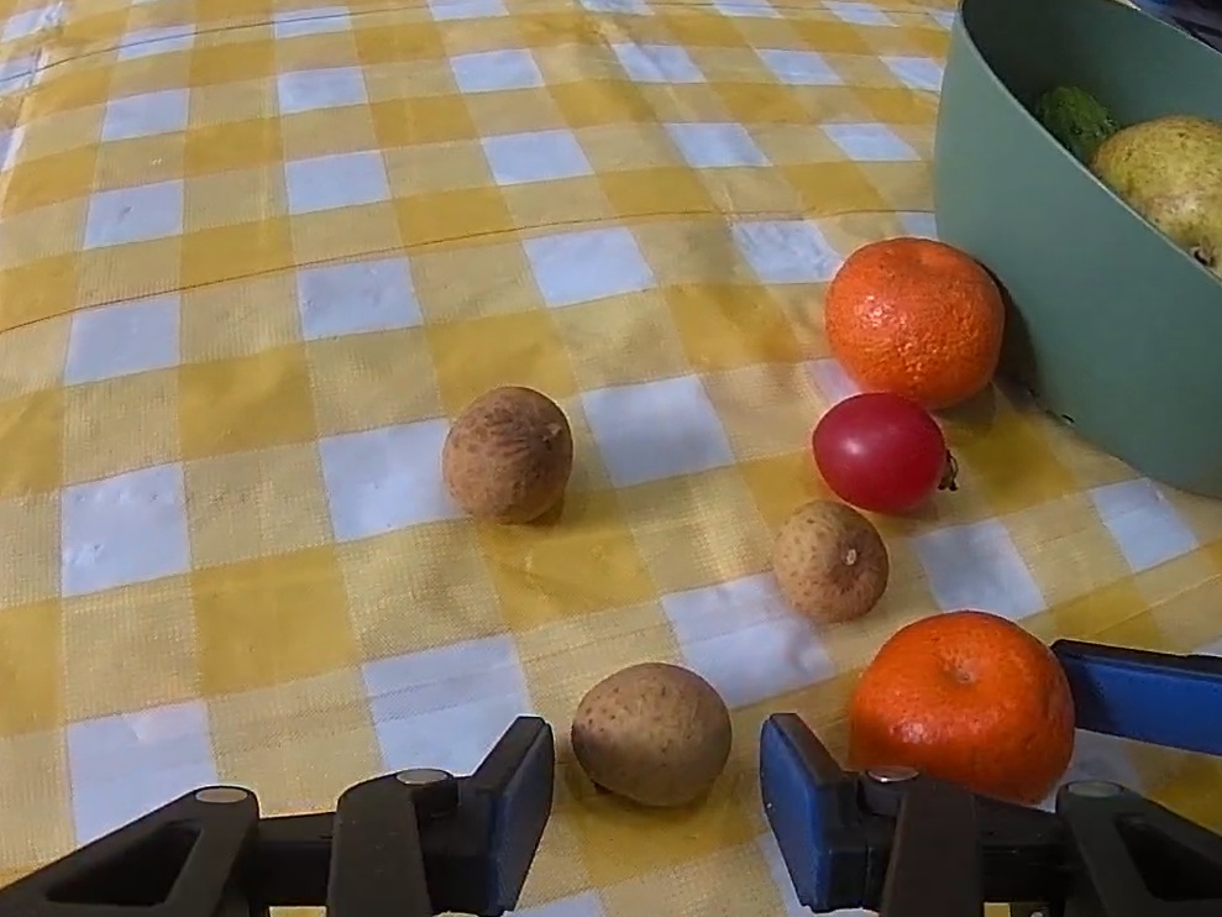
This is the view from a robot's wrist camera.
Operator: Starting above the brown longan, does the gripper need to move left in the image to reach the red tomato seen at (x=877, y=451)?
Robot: no
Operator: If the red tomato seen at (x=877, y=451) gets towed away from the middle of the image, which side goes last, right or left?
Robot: left
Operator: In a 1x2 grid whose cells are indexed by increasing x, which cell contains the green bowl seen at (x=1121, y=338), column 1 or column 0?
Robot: column 1
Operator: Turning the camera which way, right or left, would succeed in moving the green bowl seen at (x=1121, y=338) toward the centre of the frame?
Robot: right
